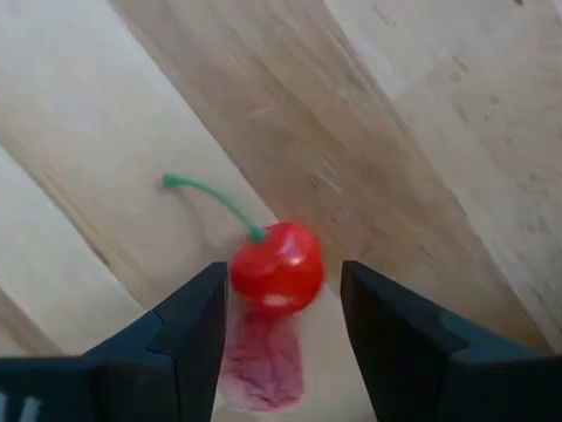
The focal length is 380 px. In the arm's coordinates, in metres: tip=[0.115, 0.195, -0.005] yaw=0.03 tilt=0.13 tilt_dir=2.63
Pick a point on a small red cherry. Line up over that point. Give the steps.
Small red cherry: at (276, 269)
Where the gripper would land: (289, 277)
Gap right in the picture ≈ -0.004 m
Gap up in the picture ≈ 0.004 m
Picture right, in the arm's axes = (cos(yaw), sin(yaw)) = (cos(0.03), sin(0.03)) = (1.000, 0.030)
Picture up, in the arm's axes = (-sin(yaw), cos(yaw)) = (-0.030, 1.000)
Move = gap right × picture right + gap up × picture up = -0.004 × (1.000, 0.030) + 0.004 × (-0.030, 1.000) = (-0.004, 0.004) m
Goal = tip + move = (0.115, 0.195) + (-0.004, 0.004) = (0.111, 0.199) m
Length of the move = √((-0.004)² + 0.004²) = 0.006 m
Lined up already (within 0.02 m)? 0.006 < 0.02, so yes
